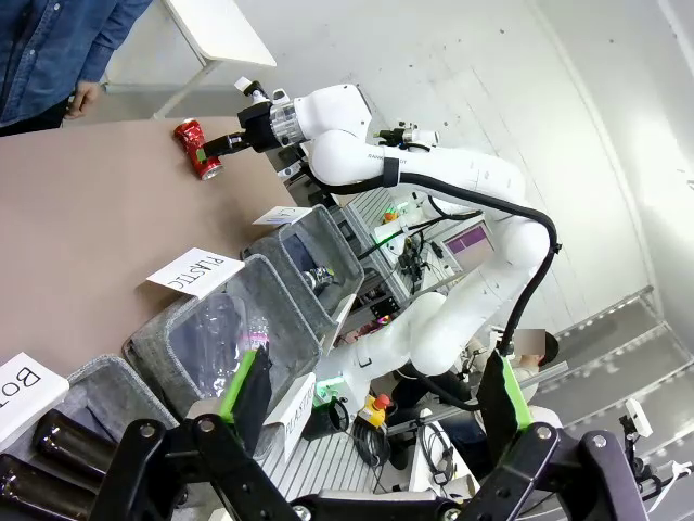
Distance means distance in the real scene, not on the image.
From point (322, 302), how far is point (35, 143)? Roughly is fine.
Answer:
0.7 metres
Depth to point (98, 117), please. Roughly is fine.
Answer:
1.6 metres
Please identify which of point (473, 41) and point (322, 302) is nearest the camera.
Answer:
point (322, 302)
Range to point (662, 201)? Roughly is fine.
Answer:
2.2 metres
How much distance lies between point (98, 117) and point (87, 483), point to point? Roughly is fine.
Answer:
1.9 metres
What's the z-distance of point (393, 228) from the camera? Roughly is fine.
Answer:
2.1 metres
